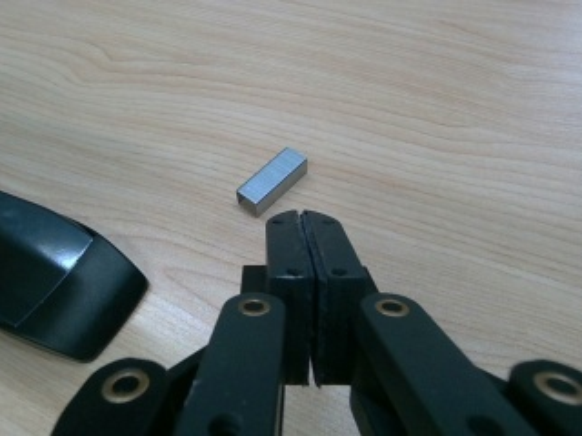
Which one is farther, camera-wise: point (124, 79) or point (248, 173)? point (124, 79)
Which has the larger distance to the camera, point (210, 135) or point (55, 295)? point (210, 135)
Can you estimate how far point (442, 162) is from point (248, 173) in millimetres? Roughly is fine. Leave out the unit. 93
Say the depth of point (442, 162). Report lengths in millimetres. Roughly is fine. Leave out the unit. 191
